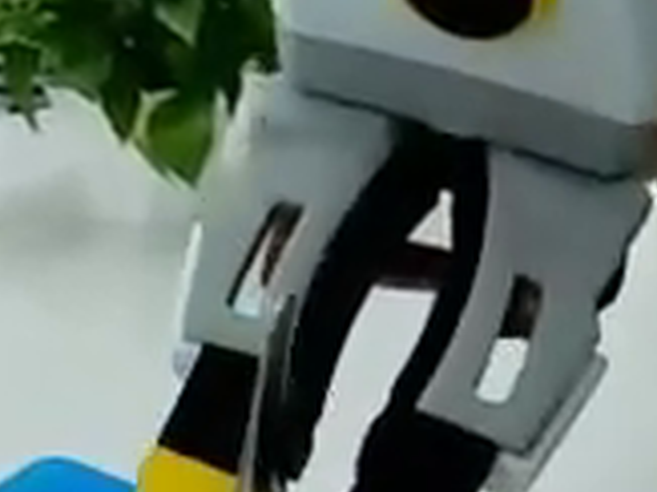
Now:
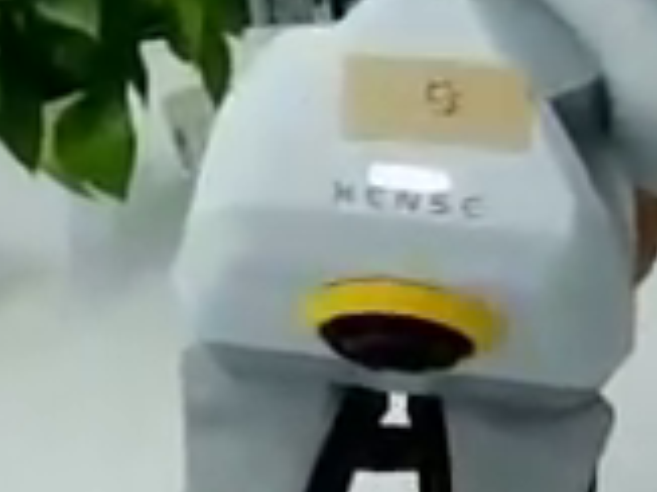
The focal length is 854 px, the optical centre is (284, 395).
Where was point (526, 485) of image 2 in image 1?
moved
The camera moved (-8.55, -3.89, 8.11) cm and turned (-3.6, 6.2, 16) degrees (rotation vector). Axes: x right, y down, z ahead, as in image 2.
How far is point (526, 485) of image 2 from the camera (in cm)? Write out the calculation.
Match in image 1: it moved, so can't triangulate
Depth: about 15.8 cm
